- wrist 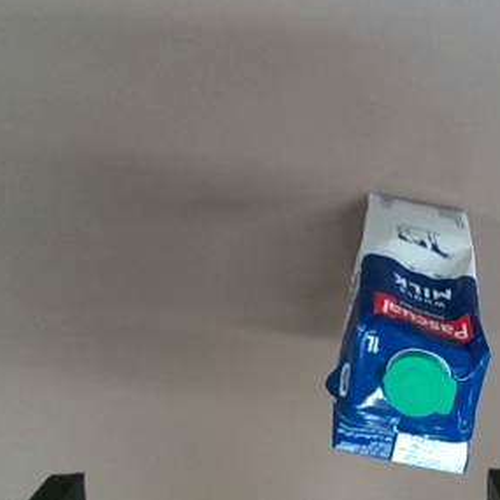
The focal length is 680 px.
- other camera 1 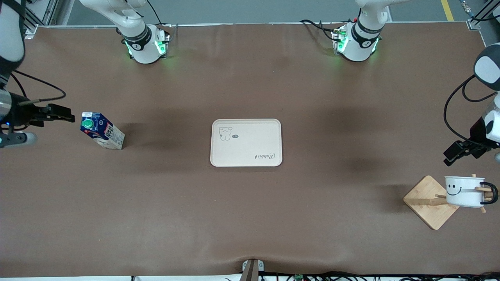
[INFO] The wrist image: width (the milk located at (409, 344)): 7.4 cm
